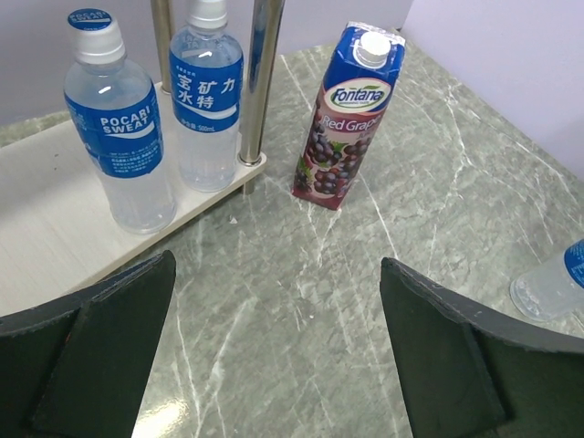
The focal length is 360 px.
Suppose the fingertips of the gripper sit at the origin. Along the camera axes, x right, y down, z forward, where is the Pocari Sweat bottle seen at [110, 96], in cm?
[-11.6, -10.2, 9.1]

